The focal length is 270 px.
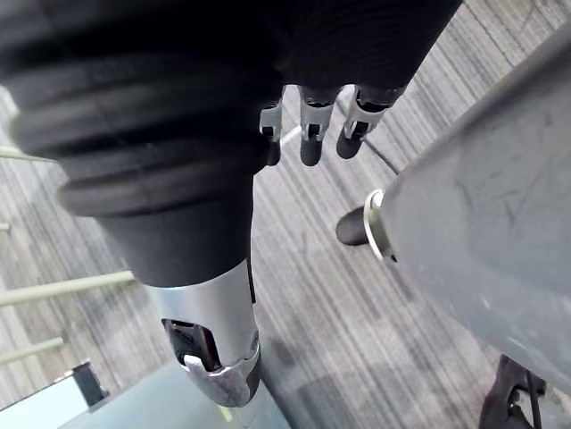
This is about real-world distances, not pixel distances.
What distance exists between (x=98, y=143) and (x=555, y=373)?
0.458 feet

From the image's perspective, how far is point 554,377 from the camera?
87 mm

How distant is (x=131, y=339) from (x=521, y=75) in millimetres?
842

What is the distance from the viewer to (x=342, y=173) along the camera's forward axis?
49.8 cm

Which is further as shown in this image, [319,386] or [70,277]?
[70,277]

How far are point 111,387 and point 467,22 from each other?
1121 millimetres

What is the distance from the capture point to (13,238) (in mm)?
843

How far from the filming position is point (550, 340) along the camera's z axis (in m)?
0.08

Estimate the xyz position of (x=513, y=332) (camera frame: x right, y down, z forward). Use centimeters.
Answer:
(7.8, 3.6, 8.9)

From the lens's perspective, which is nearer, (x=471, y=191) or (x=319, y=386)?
(x=471, y=191)

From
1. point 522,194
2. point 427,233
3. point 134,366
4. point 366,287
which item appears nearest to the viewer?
point 522,194

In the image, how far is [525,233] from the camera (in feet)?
0.24

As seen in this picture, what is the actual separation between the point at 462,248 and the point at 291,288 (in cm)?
46.4

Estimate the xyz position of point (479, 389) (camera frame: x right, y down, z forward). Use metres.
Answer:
(0.333, 0.275, 0.445)

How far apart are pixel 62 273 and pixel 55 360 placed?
0.919ft

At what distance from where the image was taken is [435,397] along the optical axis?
0.47 metres

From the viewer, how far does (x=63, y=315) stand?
78.3 centimetres

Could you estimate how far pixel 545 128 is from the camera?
6.5cm

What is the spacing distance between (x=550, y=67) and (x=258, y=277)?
537 millimetres

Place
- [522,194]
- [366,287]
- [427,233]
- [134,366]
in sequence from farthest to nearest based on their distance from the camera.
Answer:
[134,366], [366,287], [427,233], [522,194]

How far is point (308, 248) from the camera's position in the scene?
527 millimetres

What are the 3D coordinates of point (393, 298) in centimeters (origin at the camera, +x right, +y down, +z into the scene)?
(20.1, 13.1, 47.9)

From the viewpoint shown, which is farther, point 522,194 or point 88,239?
point 88,239
